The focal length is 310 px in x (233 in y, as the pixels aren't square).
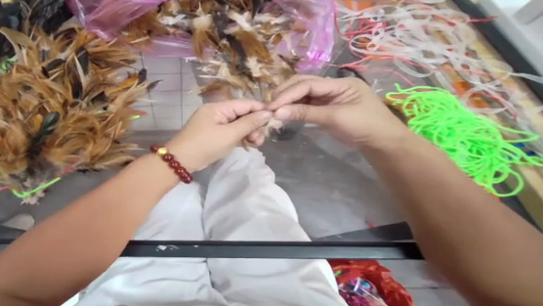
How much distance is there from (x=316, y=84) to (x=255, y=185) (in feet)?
0.937

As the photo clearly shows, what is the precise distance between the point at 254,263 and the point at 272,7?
20.07 inches

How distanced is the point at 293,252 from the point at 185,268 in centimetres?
22.7

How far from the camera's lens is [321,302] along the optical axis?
17.52 inches

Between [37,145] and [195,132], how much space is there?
0.524ft

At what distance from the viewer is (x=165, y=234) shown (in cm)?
48.1

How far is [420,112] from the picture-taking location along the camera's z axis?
433mm

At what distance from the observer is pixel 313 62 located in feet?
1.445

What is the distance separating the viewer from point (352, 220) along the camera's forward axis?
121.5 centimetres

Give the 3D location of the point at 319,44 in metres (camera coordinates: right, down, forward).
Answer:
(0.059, -0.189, 0.440)

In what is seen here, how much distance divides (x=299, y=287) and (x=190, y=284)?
14.6 centimetres

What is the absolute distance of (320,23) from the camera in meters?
0.449

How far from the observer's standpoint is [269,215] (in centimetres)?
51.0

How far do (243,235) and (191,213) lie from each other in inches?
4.13

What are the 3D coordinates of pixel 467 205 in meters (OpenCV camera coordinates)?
(0.146, 0.054, 0.310)

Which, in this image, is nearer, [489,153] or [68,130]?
[68,130]

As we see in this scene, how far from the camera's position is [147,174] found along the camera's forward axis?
0.253 meters

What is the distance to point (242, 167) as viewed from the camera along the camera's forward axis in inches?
22.89

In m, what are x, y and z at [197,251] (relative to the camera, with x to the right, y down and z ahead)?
(-0.068, 0.124, 0.291)
